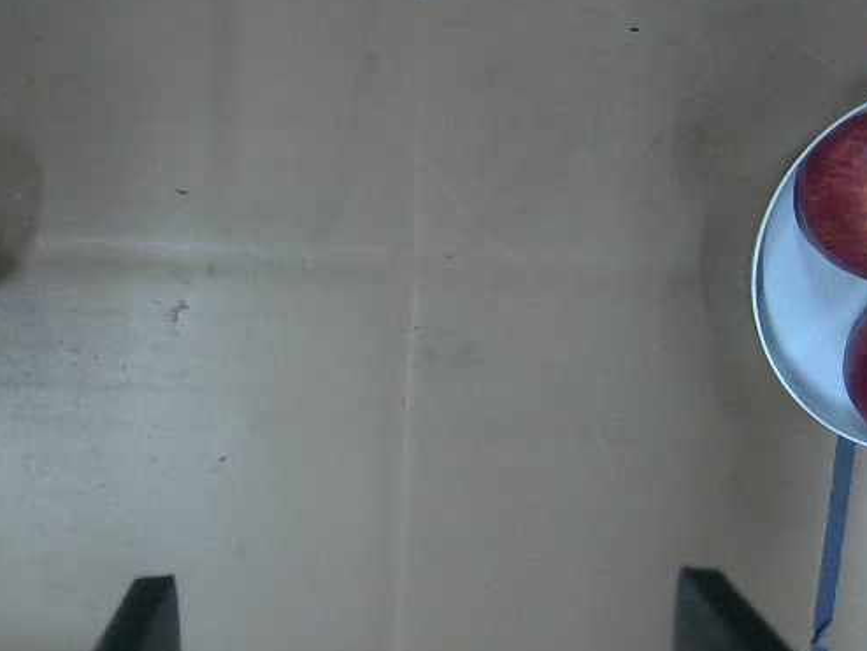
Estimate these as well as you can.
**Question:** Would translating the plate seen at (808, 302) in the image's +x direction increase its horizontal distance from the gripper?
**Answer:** Yes

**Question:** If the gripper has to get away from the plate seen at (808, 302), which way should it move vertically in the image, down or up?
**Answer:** down

